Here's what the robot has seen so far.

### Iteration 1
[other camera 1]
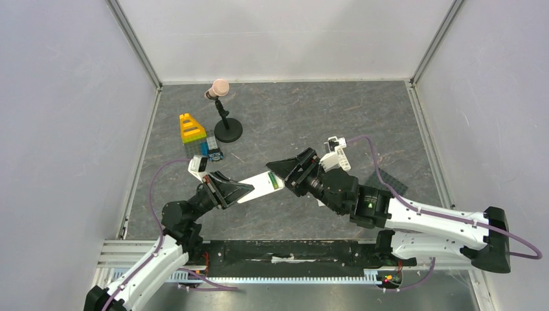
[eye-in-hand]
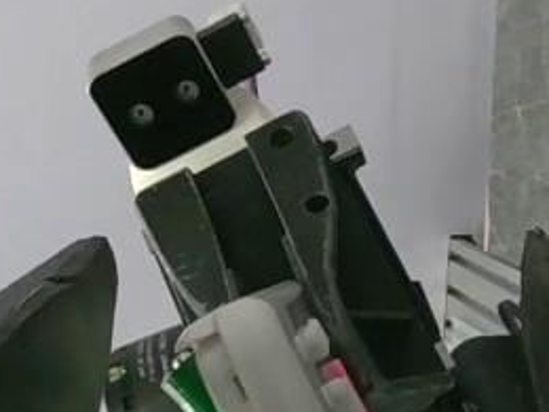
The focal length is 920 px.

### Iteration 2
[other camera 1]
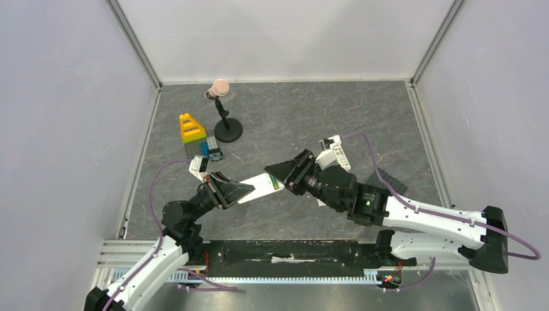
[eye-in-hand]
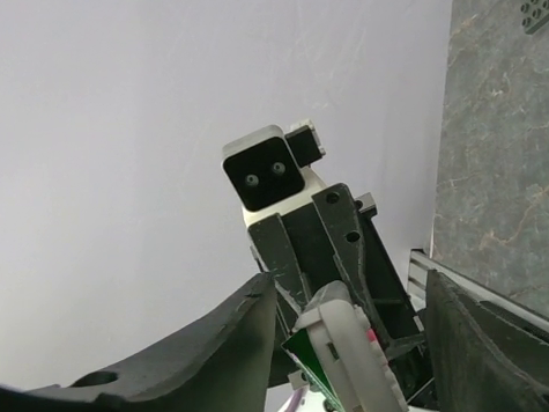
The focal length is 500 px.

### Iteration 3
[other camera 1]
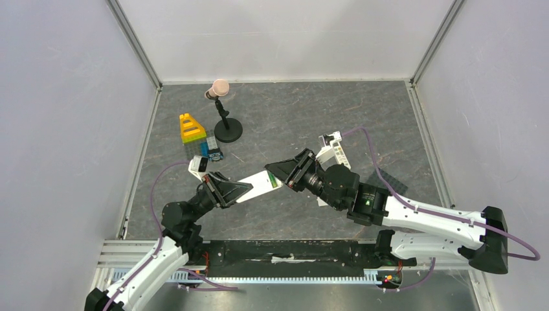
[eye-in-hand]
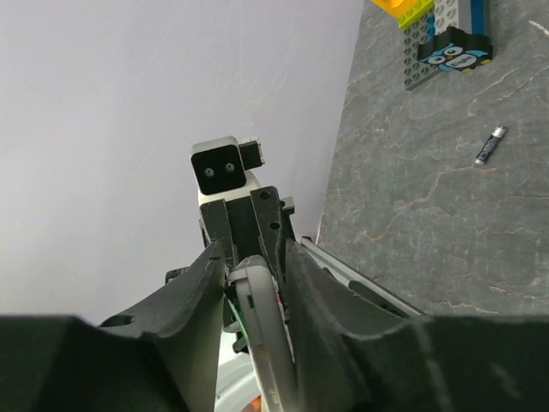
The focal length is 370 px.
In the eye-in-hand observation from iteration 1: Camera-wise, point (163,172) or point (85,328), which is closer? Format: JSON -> {"answer": "point (85,328)"}
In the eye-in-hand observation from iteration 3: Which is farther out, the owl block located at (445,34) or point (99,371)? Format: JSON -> {"answer": "owl block located at (445,34)"}
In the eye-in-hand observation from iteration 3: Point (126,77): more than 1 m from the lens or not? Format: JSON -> {"answer": false}
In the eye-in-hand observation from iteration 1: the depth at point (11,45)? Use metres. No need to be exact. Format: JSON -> {"answer_m": 0.68}
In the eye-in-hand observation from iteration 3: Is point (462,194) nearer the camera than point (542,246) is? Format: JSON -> {"answer": false}
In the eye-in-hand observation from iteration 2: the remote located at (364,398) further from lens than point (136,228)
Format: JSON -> {"answer": false}
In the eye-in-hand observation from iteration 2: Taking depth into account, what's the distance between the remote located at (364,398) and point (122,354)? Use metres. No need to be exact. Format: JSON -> {"answer_m": 0.67}
